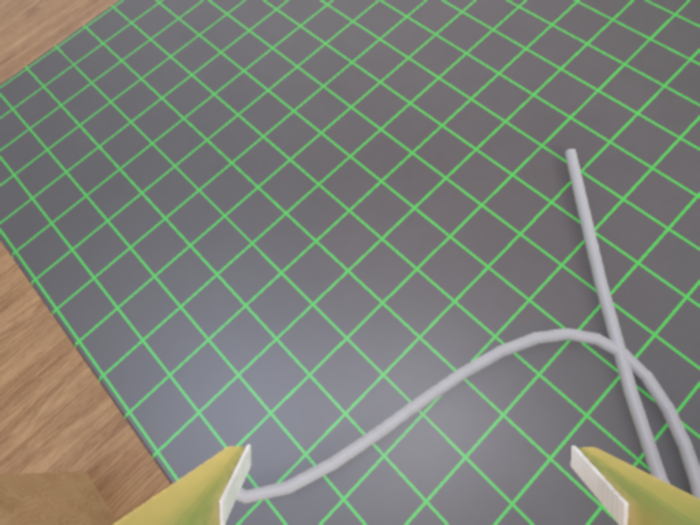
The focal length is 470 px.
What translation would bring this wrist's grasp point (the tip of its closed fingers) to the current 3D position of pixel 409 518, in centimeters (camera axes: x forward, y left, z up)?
(10.5, -1.3, -7.1)

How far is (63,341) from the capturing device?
96.2 centimetres

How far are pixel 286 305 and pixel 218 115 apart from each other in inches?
5.60

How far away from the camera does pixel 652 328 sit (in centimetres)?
22.7

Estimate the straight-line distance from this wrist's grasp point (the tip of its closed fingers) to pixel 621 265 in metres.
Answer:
0.190

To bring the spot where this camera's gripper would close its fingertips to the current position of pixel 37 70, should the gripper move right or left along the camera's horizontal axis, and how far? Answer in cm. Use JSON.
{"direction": "left", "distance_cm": 24.2}

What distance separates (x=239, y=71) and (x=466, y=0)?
163 mm

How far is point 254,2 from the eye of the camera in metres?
0.346

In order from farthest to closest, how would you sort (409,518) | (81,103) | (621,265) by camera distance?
(81,103)
(621,265)
(409,518)

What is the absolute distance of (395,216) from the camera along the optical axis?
26.6 cm

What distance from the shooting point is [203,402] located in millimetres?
239

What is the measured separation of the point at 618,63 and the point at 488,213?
0.132 meters

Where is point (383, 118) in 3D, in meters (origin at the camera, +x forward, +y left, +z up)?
(0.293, -0.021, 0.090)

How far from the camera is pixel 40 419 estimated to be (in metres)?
0.906

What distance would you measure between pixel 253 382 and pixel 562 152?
21.3 cm

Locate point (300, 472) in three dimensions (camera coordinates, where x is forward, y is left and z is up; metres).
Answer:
(0.221, 0.023, -0.099)

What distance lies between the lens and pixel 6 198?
0.304 metres

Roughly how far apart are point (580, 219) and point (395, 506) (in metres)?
0.171

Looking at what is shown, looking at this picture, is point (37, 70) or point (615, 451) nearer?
point (615, 451)

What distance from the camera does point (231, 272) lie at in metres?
0.265

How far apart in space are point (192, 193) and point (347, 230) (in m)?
0.101

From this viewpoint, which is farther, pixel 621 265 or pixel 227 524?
pixel 621 265

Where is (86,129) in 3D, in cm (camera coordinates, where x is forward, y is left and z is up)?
(31.9, 17.8, 9.0)

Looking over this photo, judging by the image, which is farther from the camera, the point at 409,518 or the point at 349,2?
the point at 349,2

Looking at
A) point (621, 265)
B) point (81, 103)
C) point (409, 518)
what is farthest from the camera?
point (81, 103)

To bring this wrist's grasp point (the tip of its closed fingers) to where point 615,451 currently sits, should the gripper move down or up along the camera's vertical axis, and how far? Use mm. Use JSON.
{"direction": "down", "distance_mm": 42}

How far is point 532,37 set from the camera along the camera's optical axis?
11.94 inches
